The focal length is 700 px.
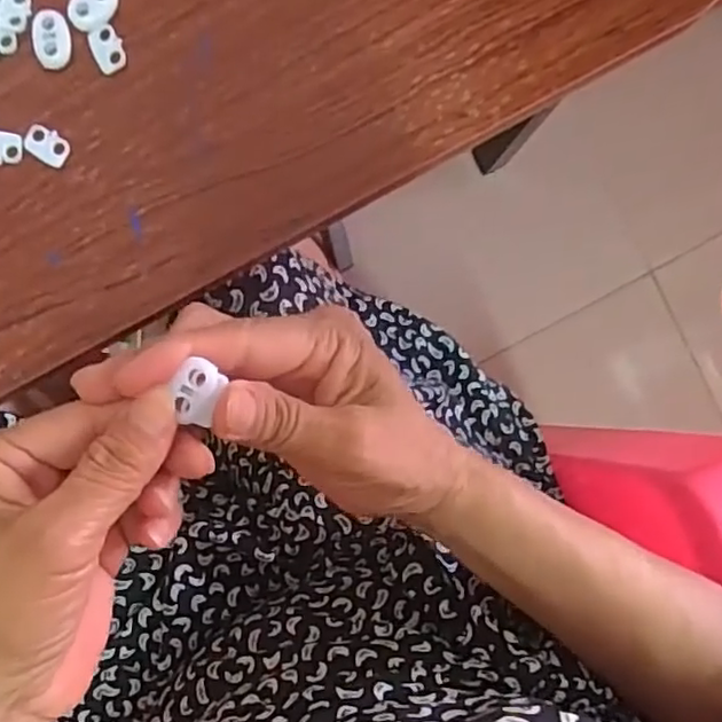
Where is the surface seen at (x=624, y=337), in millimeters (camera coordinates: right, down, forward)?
(314, -20, 914)

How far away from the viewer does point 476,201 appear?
2.892ft

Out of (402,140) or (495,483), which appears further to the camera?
(402,140)

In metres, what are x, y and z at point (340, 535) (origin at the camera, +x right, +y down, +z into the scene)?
(-0.012, 0.102, 0.398)

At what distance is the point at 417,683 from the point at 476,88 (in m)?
0.265

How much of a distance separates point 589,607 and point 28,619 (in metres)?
0.231

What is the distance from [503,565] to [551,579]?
0.069 ft

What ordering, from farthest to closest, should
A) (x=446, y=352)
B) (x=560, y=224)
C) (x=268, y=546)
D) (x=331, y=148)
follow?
(x=560, y=224) > (x=446, y=352) > (x=268, y=546) > (x=331, y=148)

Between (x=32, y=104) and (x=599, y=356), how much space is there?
0.746 meters

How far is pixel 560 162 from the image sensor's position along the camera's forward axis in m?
0.899

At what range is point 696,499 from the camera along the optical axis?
0.371 meters

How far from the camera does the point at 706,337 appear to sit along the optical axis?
91.6cm

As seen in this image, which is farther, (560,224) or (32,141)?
(560,224)

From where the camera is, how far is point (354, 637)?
347 mm

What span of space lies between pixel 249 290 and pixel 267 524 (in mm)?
137

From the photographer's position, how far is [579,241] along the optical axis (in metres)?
0.902

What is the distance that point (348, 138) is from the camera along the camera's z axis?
0.333 m

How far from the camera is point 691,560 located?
0.402 meters

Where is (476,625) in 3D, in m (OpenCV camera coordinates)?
(0.057, 0.132, 0.342)

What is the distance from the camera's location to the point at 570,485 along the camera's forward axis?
1.693 ft

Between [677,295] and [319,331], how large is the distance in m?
0.763

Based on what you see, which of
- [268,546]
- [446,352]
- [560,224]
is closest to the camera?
[268,546]

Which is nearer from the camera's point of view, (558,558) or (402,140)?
(558,558)
